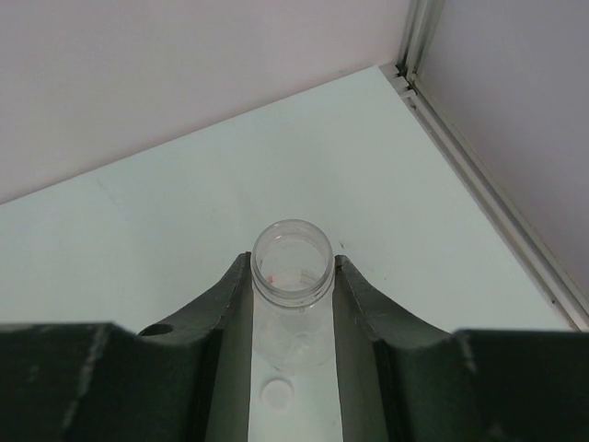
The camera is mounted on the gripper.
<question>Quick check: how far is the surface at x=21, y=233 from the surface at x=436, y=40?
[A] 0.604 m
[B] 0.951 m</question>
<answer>[A]</answer>
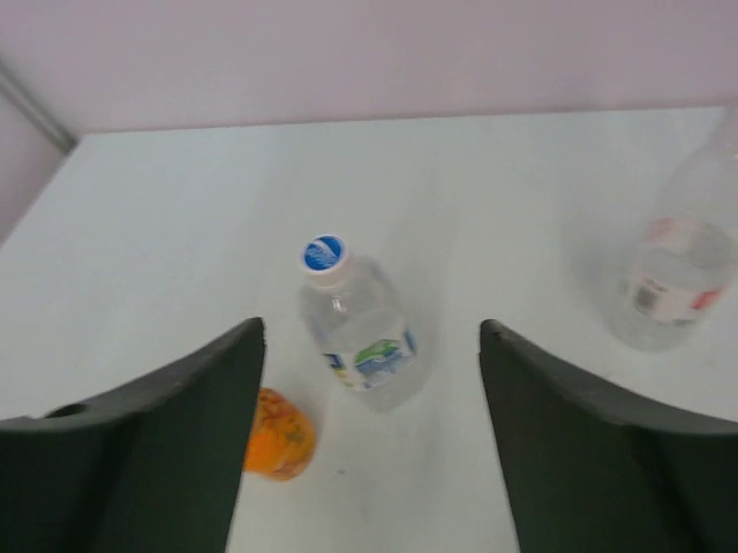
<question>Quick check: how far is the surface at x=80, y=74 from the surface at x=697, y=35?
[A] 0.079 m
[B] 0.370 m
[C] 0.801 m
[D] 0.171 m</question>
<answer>[C]</answer>
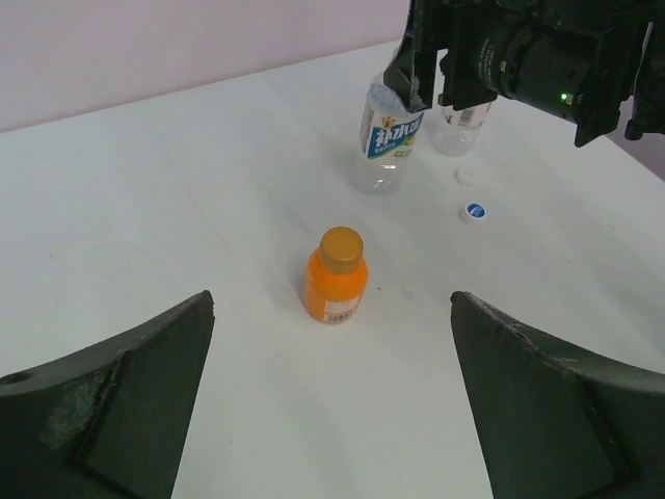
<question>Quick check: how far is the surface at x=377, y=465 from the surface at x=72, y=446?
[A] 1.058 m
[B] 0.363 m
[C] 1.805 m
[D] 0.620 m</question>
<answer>[B]</answer>
